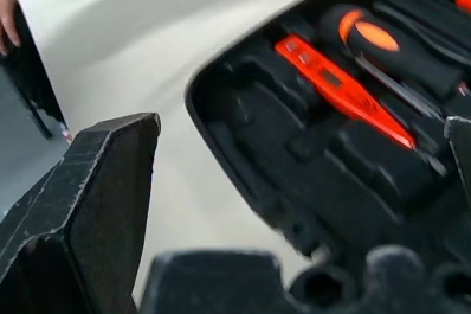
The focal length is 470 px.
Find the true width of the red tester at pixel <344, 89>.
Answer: 0.018 metres
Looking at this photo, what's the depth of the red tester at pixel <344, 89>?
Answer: Somewhere near 0.241 metres.
